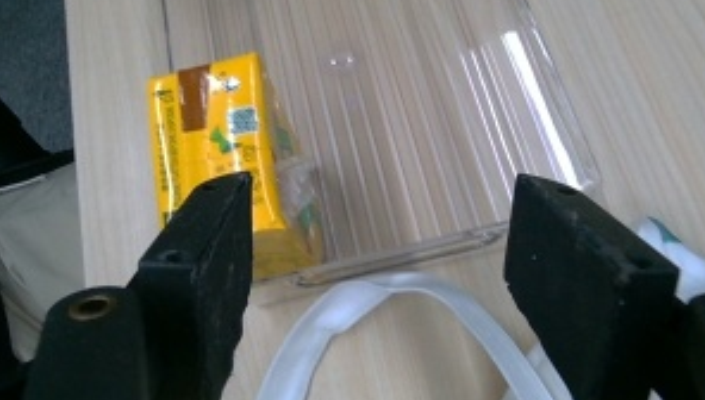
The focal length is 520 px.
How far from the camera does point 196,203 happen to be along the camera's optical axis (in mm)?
85

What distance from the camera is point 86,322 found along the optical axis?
0.062 metres

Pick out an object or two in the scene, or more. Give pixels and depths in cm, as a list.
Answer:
- tray (398, 65): 29.8 cm
- carton (213, 125): 16.6 cm

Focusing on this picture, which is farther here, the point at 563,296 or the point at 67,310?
the point at 563,296

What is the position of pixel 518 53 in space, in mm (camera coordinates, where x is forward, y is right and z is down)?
(296, 95, -84)

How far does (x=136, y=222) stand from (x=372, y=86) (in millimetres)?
152

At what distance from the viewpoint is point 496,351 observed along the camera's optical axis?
0.195 metres

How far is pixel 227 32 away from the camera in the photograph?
1.022 feet

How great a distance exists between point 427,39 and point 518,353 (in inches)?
7.21

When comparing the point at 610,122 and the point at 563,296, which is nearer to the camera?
the point at 563,296

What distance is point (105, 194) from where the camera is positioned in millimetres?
287

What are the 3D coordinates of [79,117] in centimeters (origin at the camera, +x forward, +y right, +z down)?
(30.1, -16.4, -4.9)

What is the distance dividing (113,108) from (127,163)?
38 mm

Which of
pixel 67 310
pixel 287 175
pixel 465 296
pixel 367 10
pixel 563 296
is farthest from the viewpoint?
pixel 367 10

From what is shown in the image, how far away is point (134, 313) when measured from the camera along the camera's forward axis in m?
0.064

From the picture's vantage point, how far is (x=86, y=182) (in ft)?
0.948

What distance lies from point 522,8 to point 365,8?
0.305 ft

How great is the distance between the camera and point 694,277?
0.227m
